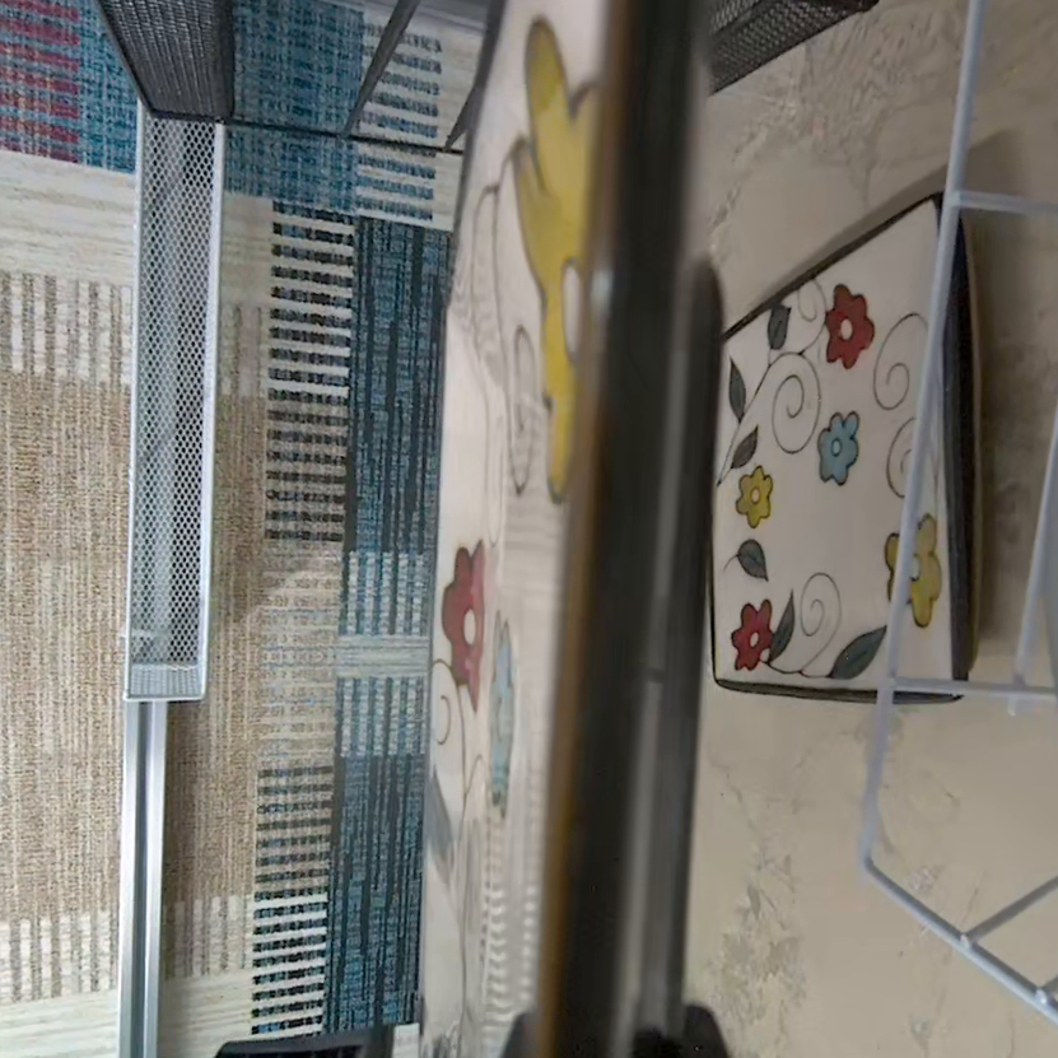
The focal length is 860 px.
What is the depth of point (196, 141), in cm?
61.6
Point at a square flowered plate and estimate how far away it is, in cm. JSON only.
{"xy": [823, 354], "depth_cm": 47.7}
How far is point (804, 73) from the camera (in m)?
0.55
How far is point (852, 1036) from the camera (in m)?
0.48
